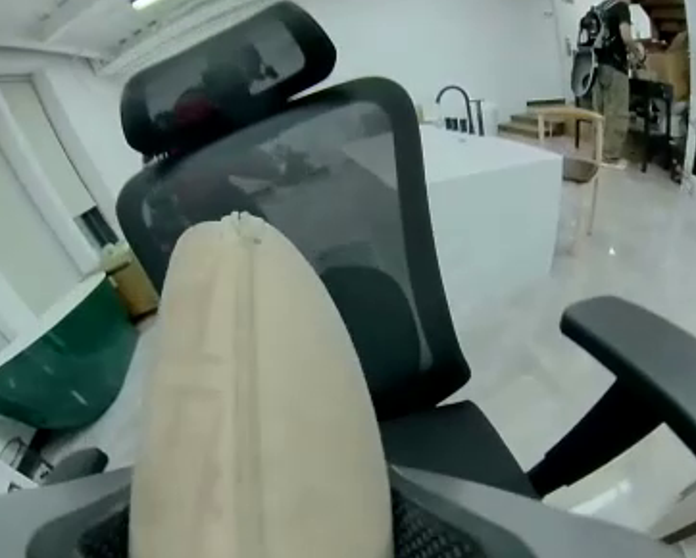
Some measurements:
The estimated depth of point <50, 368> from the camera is 0.875 m.
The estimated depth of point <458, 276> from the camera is 1.274 m.
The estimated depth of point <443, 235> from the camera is 1.175 m.
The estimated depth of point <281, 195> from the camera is 0.447 m.
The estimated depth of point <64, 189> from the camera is 1.979 m.
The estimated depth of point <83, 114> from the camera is 2.279 m.
